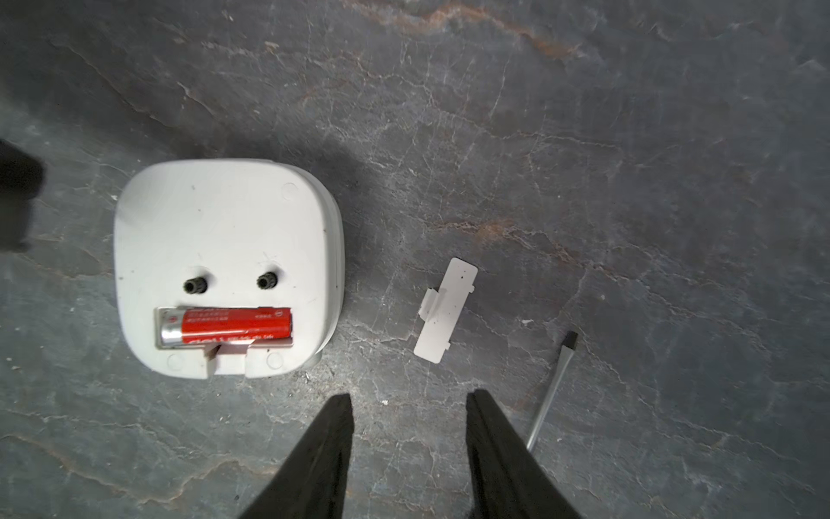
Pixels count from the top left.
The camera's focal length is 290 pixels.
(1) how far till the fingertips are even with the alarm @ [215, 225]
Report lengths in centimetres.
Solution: Looks like 5.4 centimetres.
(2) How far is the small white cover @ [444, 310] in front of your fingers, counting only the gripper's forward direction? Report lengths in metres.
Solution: Approximately 0.075 metres.
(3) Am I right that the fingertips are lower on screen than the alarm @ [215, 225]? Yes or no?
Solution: Yes.
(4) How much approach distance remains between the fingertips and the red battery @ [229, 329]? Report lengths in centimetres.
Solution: The red battery @ [229, 329]: 3.5 centimetres.
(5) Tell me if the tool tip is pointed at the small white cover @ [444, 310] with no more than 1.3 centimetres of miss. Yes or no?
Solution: No
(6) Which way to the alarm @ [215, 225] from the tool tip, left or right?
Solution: Hmm, left.
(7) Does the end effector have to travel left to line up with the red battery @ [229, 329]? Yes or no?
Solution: Yes
